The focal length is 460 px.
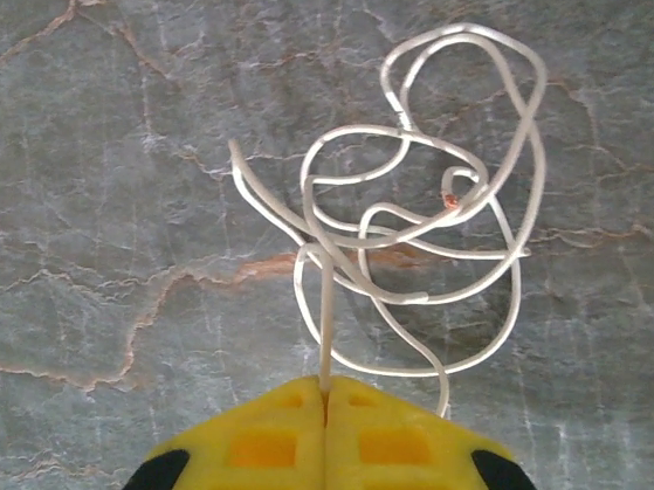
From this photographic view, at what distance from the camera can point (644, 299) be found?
103 mm

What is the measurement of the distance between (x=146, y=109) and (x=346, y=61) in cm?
6.4

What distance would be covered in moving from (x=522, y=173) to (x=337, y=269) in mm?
52

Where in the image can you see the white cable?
[465, 202]

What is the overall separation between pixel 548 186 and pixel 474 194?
0.017 meters

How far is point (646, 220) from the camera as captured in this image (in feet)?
0.333

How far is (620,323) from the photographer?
0.105 metres

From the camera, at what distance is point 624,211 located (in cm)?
10.3

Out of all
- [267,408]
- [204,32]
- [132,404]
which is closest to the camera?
[267,408]

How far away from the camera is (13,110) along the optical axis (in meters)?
0.154

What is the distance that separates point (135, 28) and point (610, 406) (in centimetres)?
16.5

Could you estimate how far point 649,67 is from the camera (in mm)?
98

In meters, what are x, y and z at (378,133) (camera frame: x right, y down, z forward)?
(0.013, -0.029, 0.118)

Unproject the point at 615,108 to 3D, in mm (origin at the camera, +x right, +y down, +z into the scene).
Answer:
(65, -31, 101)

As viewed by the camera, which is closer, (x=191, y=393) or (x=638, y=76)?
(x=638, y=76)

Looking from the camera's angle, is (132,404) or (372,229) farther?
(132,404)

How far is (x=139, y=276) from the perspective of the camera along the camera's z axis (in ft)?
0.474

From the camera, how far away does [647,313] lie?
10.3cm
